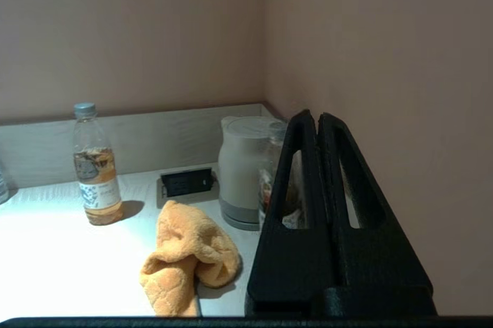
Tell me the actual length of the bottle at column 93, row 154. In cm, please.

approx. 23.1cm

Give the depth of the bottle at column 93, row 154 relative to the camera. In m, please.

approx. 0.604m

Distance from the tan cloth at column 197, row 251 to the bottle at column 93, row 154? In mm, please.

approx. 289mm

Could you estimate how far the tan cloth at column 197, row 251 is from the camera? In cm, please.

approx. 46.8cm

